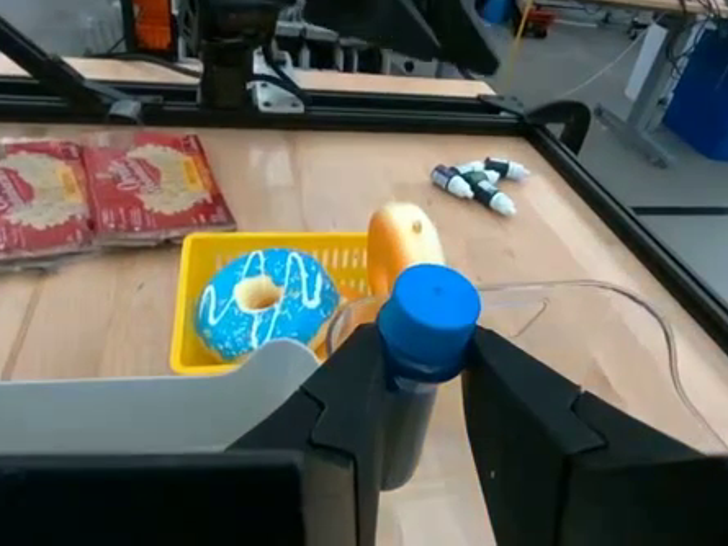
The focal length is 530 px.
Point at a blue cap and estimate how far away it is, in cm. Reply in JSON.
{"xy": [429, 311], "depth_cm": 8.9}
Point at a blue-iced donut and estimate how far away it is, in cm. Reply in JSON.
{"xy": [270, 299], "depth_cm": 30.3}
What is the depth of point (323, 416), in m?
0.066
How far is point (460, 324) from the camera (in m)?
0.089
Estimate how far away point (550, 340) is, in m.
0.384
